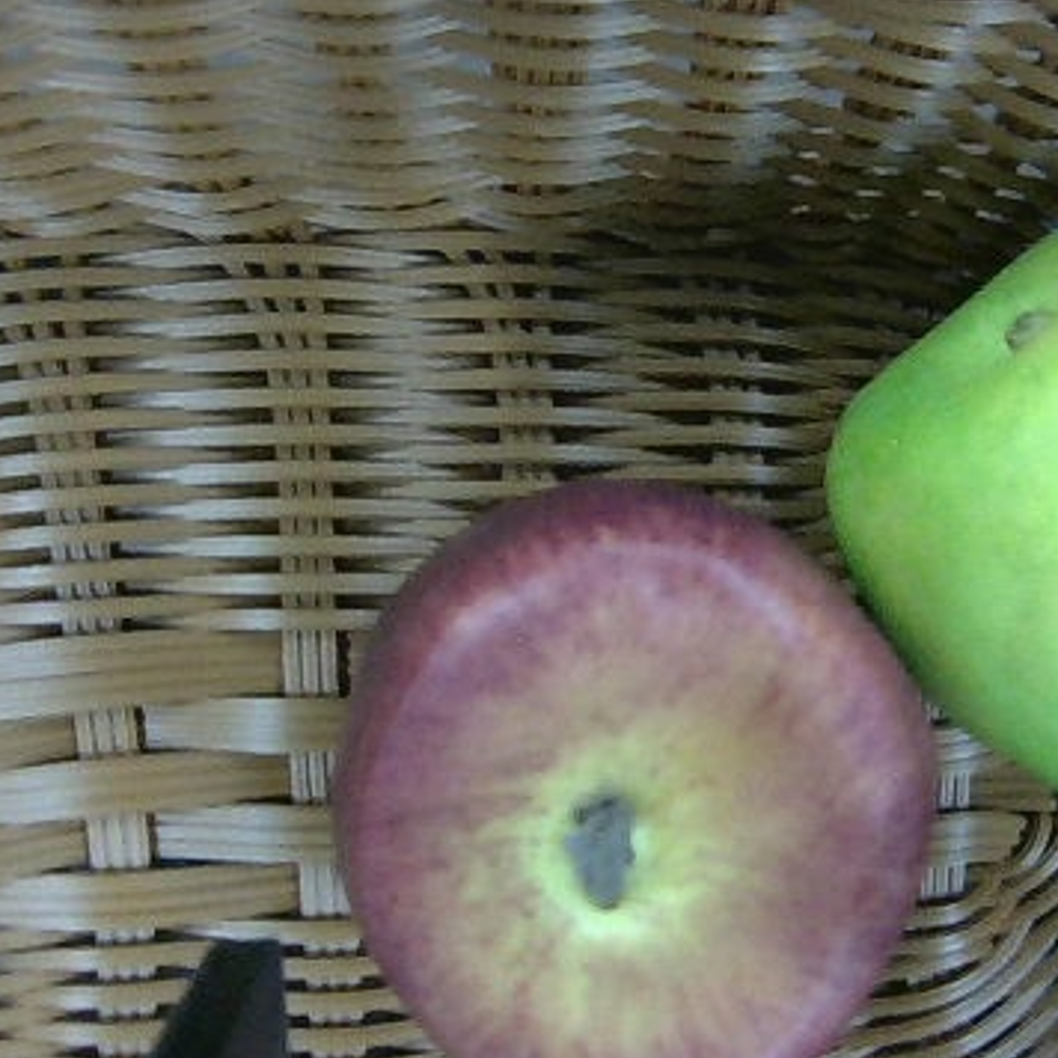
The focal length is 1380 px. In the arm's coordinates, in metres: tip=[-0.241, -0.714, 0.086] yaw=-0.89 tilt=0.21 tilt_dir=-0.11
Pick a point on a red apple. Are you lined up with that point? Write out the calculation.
Red apple: pixel (634, 797)
Going straight down, the gripper lands at: (696, 961)
Error right in the picture ≈ -0.009 m
Error up in the picture ≈ 0.021 m
Picture right, in the arm's axes = (cos(yaw), sin(yaw)) = (cos(-0.89), sin(-0.89)) = (0.629, -0.777)
Picture up, in the arm's axes = (-sin(yaw), cos(yaw)) = (0.777, 0.629)
Move = error right × picture right + error up × picture up = -0.009 × (0.629, -0.777) + 0.021 × (0.777, 0.629) = (0.011, 0.020) m
New position = tip + move = (-0.241, -0.714) + (0.011, 0.020) = (-0.230, -0.694) m
Length of the move = √(0.011² + 0.020²) = 0.023 m
Lined up (within 0.02 m)? 0.023 ≥ 0.02, so no
